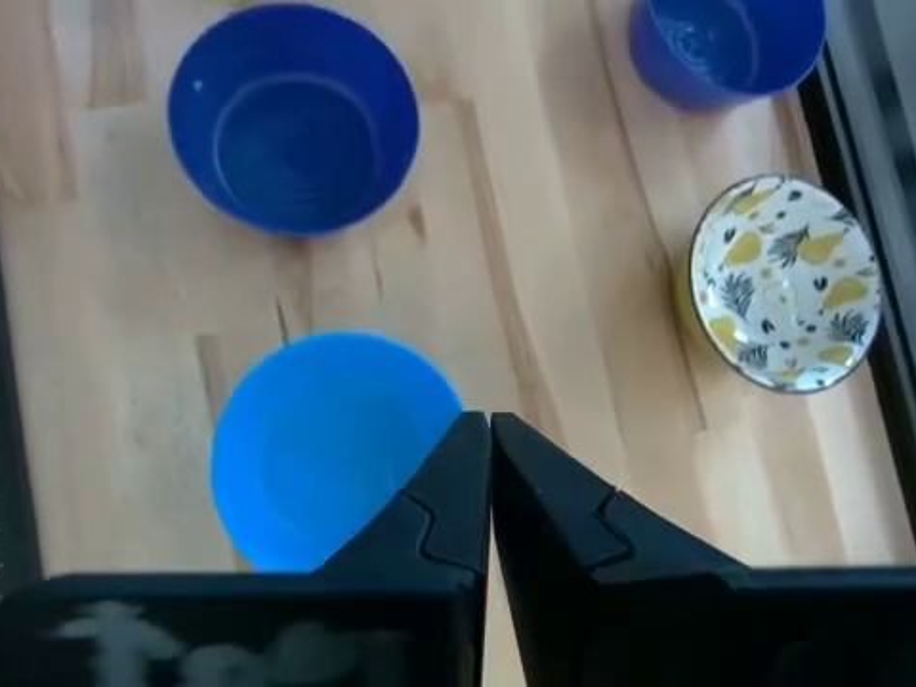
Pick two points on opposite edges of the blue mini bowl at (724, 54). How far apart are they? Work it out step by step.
Actual span ≈ 11.0 cm
Edge pixels: (632, 55), (819, 55)
Apparent span = 819 − 632 = 187 px
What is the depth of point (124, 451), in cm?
30.7
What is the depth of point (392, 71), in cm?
32.6
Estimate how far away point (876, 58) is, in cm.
153.2
